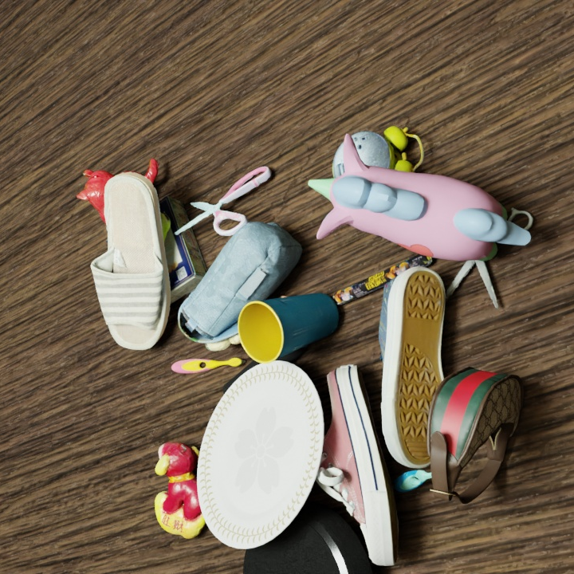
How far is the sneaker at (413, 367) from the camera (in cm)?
87.5
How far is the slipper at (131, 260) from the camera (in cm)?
107.4
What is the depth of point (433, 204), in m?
0.759
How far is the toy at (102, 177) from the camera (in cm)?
115.8
